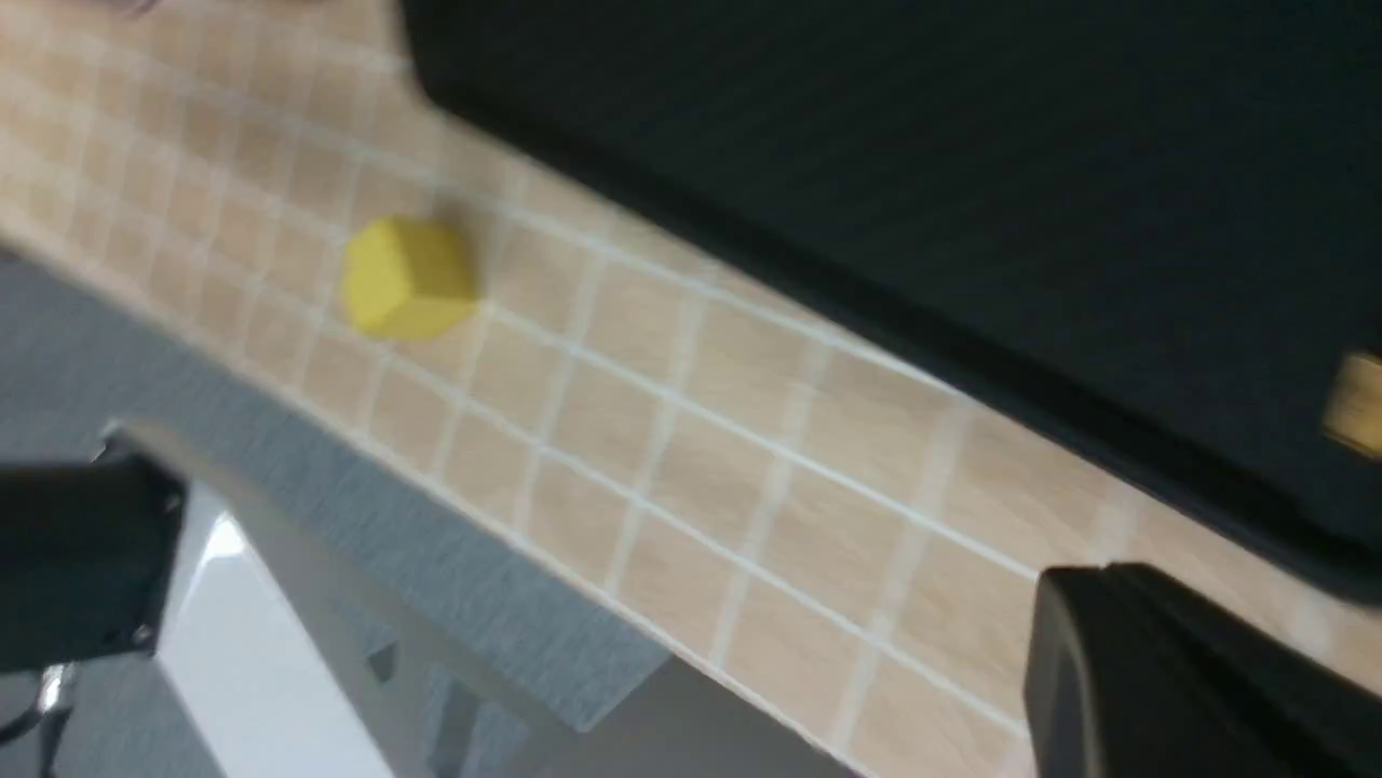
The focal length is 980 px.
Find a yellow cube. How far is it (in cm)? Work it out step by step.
Position in the image: (407, 277)
Endpoints: (404, 341), (414, 217)
Apparent span = √((414 - 404)² + (341 - 217)²) = 124 px
Real span ≈ 4.8 cm
Depth = focal length · real span / apparent span = 980 · 4.8 / 124 = 37.9 cm
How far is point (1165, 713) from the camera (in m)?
0.083
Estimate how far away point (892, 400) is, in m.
0.287
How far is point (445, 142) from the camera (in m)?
0.384
